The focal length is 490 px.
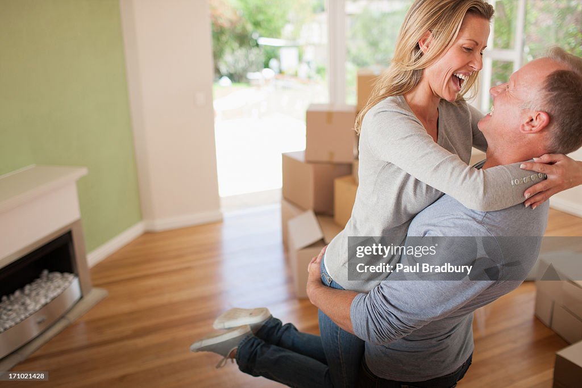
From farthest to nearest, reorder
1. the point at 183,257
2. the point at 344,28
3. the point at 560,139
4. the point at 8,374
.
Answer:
1. the point at 344,28
2. the point at 183,257
3. the point at 8,374
4. the point at 560,139

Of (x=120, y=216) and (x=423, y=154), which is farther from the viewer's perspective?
(x=120, y=216)

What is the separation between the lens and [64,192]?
8.43 ft

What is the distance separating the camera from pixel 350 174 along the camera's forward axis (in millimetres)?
3176

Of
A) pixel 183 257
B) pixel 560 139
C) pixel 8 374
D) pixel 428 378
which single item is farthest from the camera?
pixel 183 257

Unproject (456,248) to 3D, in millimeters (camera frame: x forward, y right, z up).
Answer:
(971, 325, -107)

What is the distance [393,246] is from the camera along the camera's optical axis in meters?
1.13

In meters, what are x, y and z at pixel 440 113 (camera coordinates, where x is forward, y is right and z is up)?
(1.30, 0.39, 0.21)

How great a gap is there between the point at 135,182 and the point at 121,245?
49 centimetres

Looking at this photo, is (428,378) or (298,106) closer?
(428,378)

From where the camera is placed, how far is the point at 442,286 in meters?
1.00

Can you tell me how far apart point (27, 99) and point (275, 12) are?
2435mm

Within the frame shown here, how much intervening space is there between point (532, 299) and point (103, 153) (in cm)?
280

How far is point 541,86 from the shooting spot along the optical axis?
96 centimetres

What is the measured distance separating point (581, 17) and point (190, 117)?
2.91 metres

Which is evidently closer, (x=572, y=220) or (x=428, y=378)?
(x=428, y=378)

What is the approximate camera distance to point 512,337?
2367mm

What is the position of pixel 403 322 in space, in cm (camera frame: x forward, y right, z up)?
(105, 24, -28)

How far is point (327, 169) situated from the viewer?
3.12 m

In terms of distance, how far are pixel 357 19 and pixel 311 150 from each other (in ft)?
6.91

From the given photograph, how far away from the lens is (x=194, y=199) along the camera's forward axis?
396 cm

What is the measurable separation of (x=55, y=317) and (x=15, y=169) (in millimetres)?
811

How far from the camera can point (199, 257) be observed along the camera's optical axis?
3375 mm
